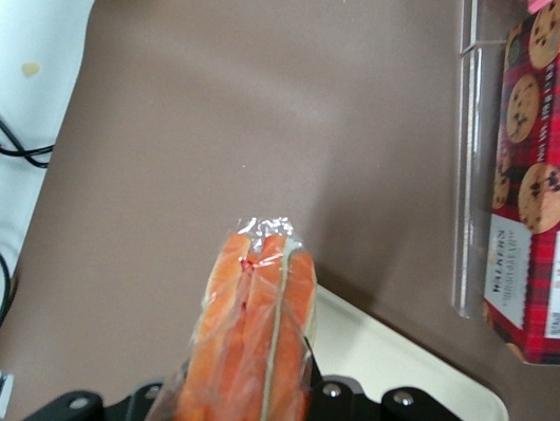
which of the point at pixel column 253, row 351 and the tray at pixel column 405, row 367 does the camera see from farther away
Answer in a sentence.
The tray is more distant.
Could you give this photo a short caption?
Robot gripper at work above a table
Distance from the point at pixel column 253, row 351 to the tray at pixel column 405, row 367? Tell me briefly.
Close to 32.4 cm.
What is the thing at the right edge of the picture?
It's a red and black plaid box with pictures of chocolate chip cookies on it.
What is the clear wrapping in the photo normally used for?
Clear plastic wrapping is normally used to hold and protect a product while keeping it visible.
